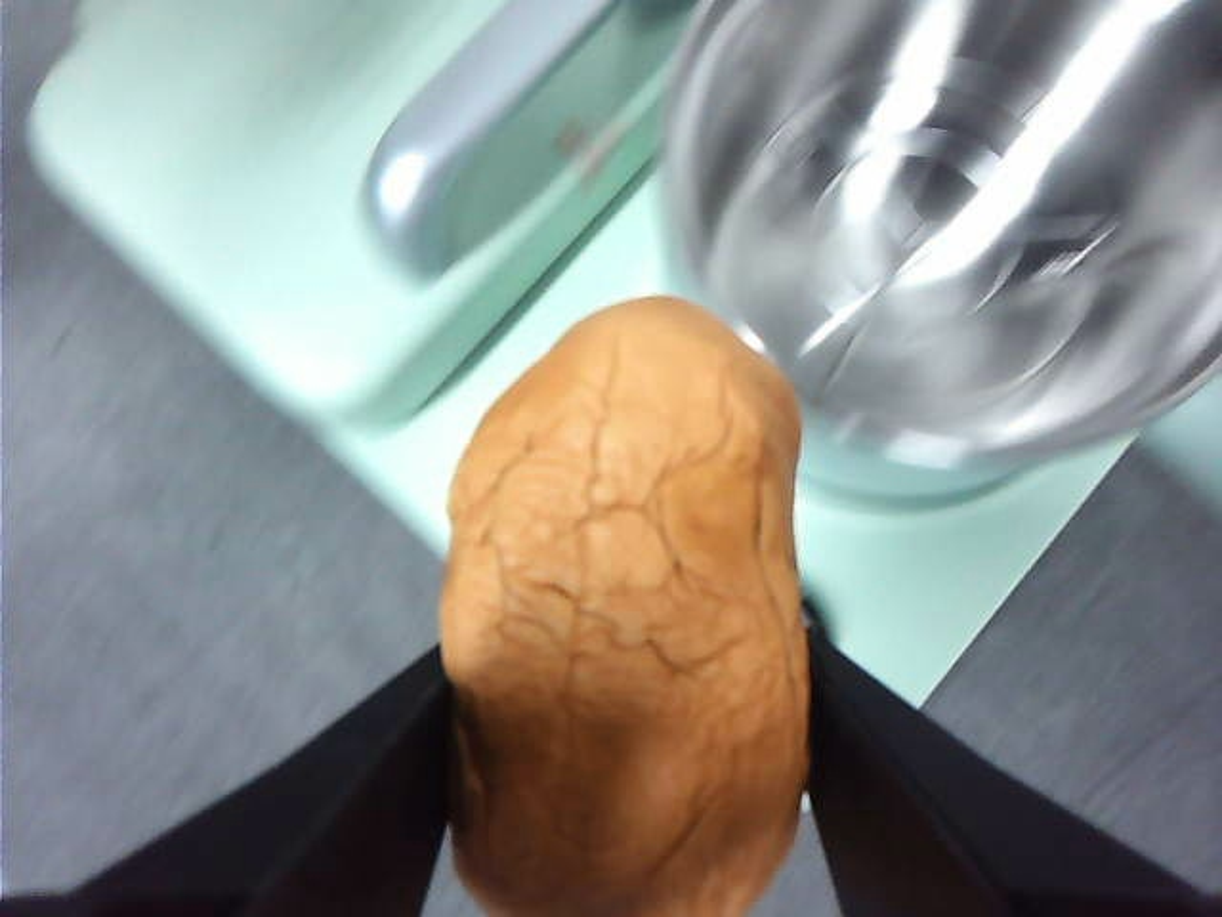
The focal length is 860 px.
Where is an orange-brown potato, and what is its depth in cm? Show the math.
Location: (625, 648)
Edge pixels: (441, 616), (798, 603)
Span in the image = sqrt((798 - 441)**2 + (616 - 603)**2) = 357 px
Physical span ~ 4.4 cm
Distance = focal length * physical span / span in the image = 860 * 4.4 / 357 = 10.6 cm
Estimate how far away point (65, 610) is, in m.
0.343
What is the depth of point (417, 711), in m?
0.098
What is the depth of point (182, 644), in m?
0.339
